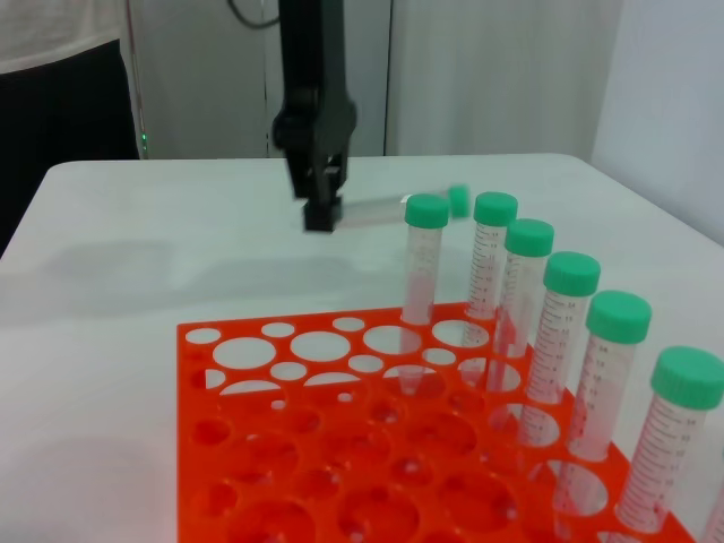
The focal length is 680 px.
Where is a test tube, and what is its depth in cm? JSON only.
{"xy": [528, 238], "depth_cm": 29.2}
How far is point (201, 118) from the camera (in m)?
1.951
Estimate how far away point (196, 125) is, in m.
1.958
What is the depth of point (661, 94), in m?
0.752
